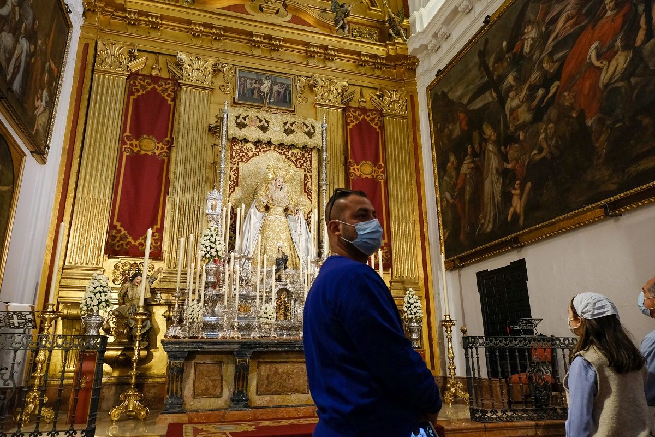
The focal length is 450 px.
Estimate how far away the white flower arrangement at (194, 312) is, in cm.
580.5
